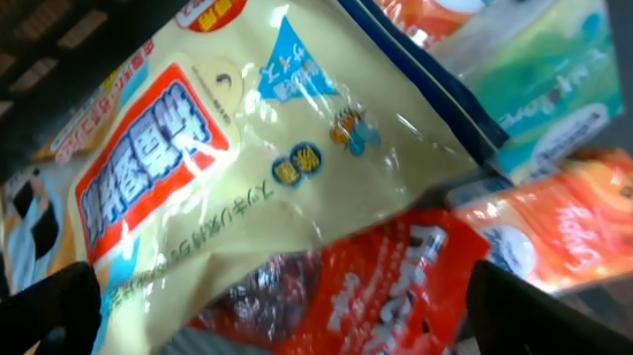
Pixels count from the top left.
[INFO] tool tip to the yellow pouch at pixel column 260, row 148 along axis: 5cm
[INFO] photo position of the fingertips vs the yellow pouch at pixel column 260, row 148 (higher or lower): lower
